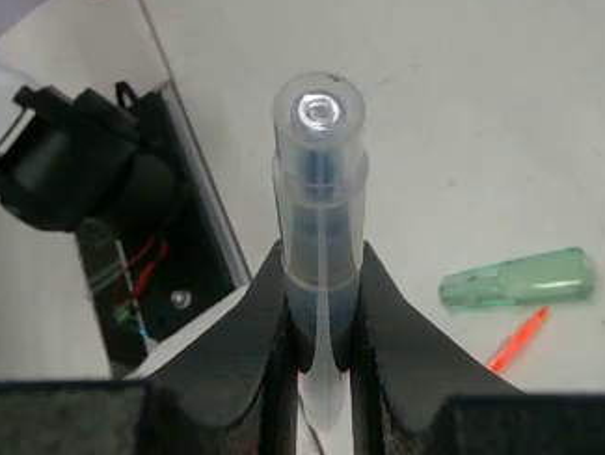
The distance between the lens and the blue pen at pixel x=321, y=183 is 9.5 centimetres.
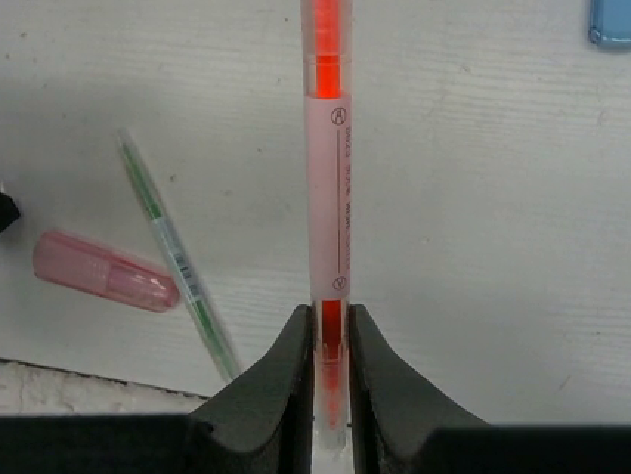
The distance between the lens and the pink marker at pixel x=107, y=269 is 31.3 centimetres.
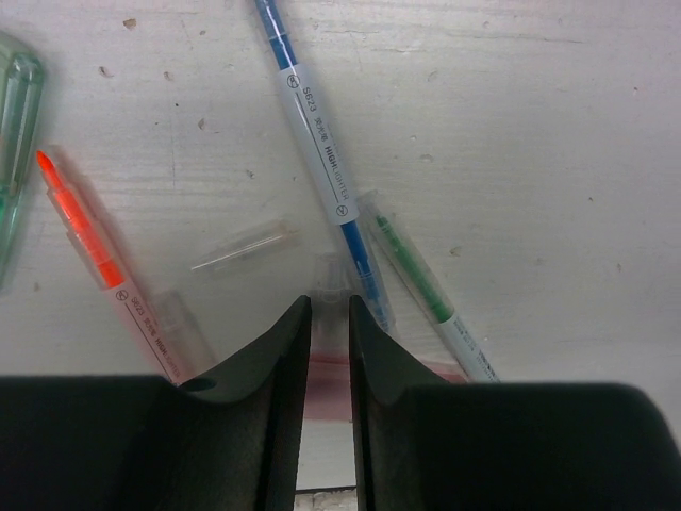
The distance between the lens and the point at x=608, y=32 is 12.4 centimetres.
